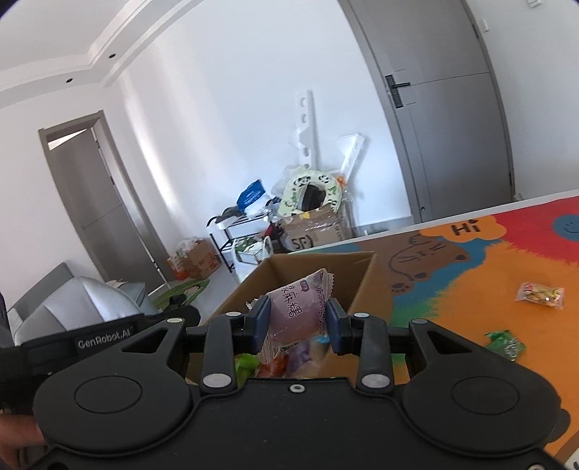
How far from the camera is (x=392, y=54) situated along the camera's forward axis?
1.351 meters

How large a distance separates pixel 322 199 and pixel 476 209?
1.153m

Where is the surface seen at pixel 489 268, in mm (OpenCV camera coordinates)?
(267, 41, 306)

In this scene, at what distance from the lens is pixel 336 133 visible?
1.721 metres

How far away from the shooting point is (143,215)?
240.3 cm

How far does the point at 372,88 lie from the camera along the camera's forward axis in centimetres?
150.7

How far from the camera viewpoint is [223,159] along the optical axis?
81.38 inches

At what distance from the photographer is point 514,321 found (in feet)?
0.711

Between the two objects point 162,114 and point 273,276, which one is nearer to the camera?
point 273,276

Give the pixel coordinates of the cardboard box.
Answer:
[358,285]

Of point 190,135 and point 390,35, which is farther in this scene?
point 190,135

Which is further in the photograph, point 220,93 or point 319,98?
point 220,93

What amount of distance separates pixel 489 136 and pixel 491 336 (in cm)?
179.4

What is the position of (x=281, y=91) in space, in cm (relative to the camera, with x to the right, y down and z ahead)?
(-11.2, -102.3, 167.5)

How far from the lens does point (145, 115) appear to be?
6.729 feet

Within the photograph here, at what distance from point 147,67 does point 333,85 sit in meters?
1.697

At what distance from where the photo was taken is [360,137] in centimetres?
161.9

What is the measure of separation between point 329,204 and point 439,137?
88.2cm
